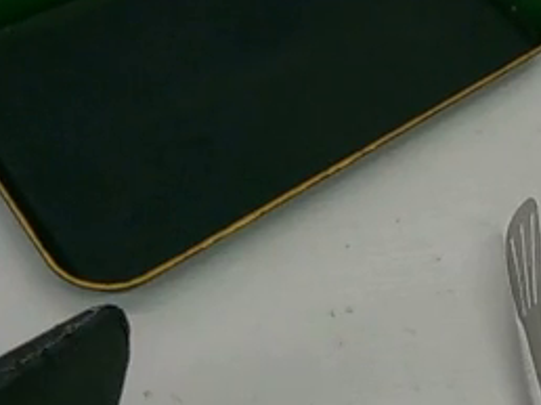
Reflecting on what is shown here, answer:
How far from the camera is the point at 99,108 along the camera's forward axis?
42.6 cm

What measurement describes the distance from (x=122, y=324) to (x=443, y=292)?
26.1 centimetres

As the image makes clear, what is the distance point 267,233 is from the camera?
1.309ft

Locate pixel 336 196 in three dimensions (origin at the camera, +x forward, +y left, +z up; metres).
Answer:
(0.411, -0.034, 0.003)

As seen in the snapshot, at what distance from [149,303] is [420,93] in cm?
18.0

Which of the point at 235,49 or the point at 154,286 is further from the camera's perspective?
the point at 235,49

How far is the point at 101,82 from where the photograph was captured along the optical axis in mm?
434

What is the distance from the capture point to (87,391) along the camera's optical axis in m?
0.132

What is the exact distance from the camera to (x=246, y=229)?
15.73 inches

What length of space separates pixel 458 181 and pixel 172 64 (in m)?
0.161

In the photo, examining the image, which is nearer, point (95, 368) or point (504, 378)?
point (95, 368)

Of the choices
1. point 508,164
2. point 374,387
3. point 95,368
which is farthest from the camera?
point 508,164

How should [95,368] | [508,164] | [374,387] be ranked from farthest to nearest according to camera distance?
[508,164] → [374,387] → [95,368]

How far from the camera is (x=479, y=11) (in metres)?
0.473

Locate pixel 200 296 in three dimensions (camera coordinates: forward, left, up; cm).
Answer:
(38.2, 3.0, -4.2)

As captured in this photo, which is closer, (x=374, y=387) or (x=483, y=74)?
(x=374, y=387)

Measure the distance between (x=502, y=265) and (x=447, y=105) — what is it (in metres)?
0.089

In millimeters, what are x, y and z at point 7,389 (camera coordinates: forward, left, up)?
(109, 32, -23)

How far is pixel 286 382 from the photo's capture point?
363mm

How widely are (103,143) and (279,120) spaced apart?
0.086m

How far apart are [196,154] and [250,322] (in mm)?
90

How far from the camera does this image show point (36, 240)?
371 millimetres

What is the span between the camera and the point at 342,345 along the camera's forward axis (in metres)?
0.372
